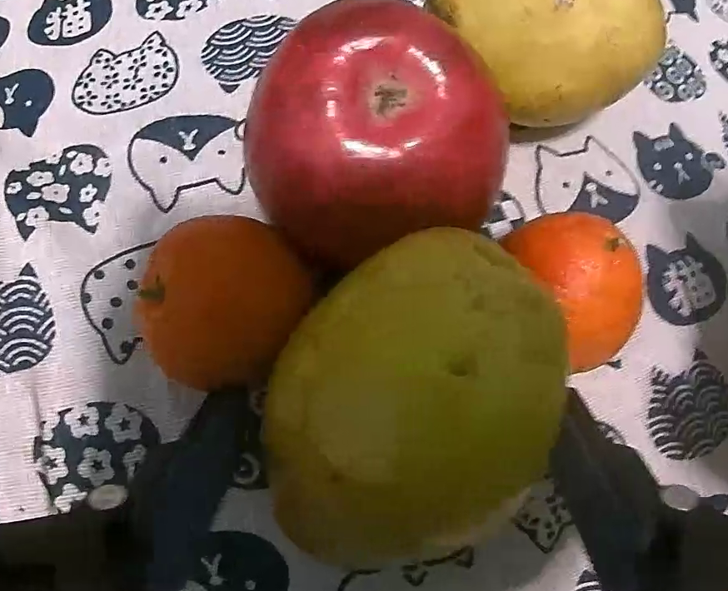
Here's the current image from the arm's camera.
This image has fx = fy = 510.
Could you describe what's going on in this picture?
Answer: Several pieces of fruit are gathered on a pale cloth printed with dark blue cats: a shiny red apple, two small orange citrus fruits and a yellow fruit partly cut off at the top. In front, a large yellowish-green fruit sits between the dark jaws of a gripper.
what depth is the yellow pear at [547, 28] at
Roughly is fine.
Answer: I'd say 12 centimeters.
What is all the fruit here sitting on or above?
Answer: A cat-patterned cloth
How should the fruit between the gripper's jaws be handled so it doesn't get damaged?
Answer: Hold it gently but securely around its sides, so the skin doesn't bruise and it doesn't slip.
